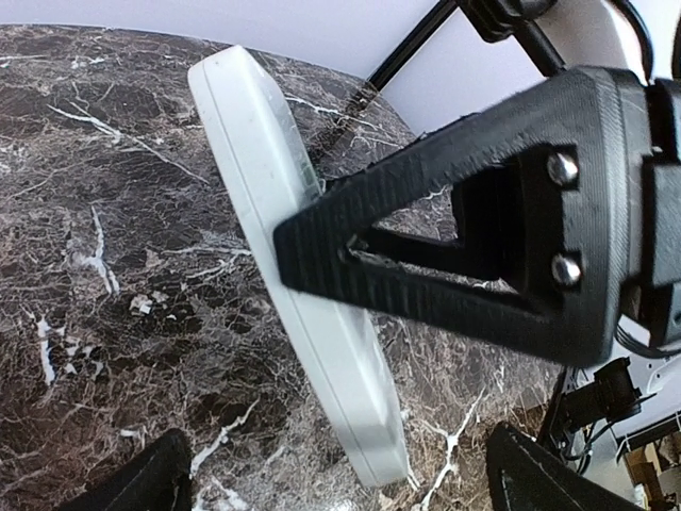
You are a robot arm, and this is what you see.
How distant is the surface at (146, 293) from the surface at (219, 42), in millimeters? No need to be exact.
426

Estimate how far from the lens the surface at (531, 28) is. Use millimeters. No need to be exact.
90

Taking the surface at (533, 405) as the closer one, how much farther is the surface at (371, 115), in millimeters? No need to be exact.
201

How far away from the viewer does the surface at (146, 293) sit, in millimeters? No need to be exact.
217

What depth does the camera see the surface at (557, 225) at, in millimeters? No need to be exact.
63

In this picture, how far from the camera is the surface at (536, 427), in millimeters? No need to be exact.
400

